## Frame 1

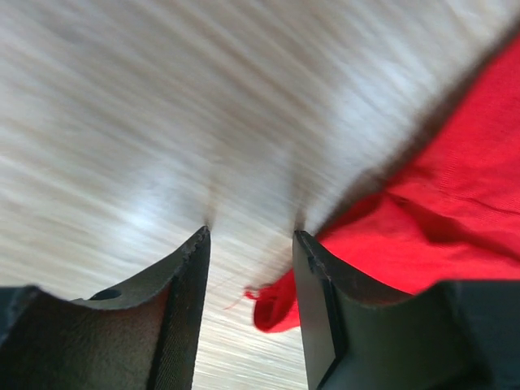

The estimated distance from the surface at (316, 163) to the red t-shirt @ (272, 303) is 0.096 m.
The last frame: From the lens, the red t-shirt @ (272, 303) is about 0.182 m away.
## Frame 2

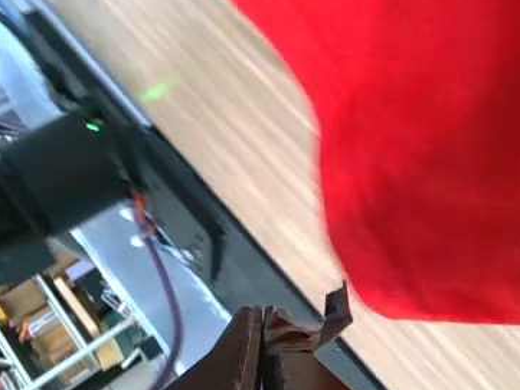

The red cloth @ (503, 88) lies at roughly 0.112 m from the camera.
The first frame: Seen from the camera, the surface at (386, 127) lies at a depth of 0.110 m.
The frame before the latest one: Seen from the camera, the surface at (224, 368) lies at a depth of 0.296 m.
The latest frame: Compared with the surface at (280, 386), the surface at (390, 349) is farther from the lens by 0.130 m.
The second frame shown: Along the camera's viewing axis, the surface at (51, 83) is 0.383 m out.
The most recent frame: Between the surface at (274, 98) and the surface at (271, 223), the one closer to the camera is the surface at (274, 98).
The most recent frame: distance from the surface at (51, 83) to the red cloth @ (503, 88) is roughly 0.332 m
